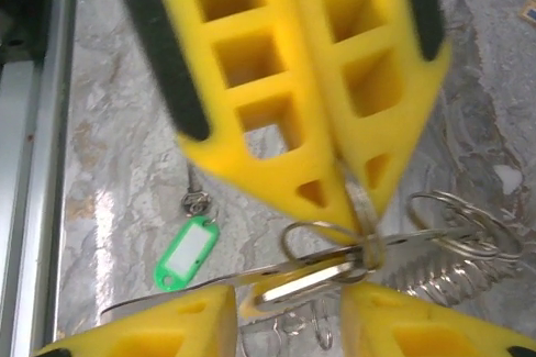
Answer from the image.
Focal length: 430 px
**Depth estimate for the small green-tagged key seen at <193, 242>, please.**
25.8 centimetres

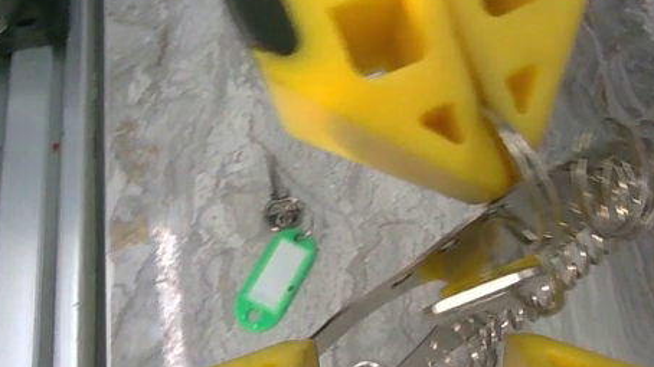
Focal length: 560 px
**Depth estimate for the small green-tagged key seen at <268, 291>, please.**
24.9 centimetres

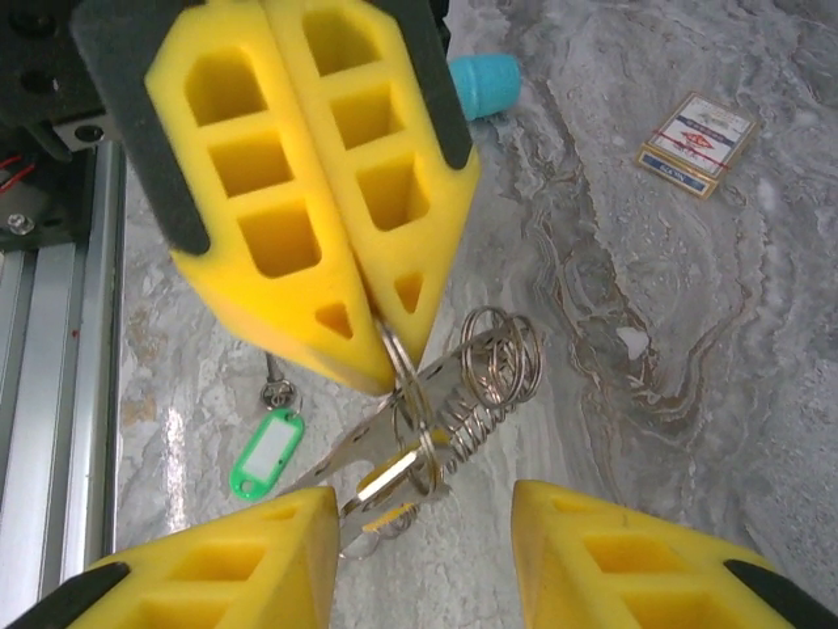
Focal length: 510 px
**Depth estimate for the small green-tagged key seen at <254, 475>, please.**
25.3 centimetres

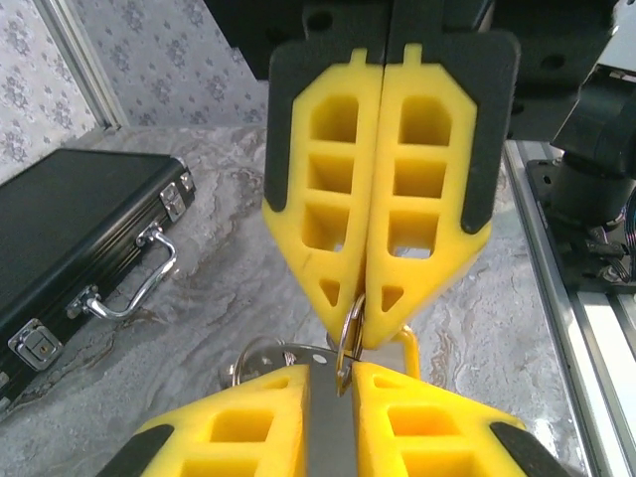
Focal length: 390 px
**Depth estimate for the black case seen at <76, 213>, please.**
38.9 centimetres

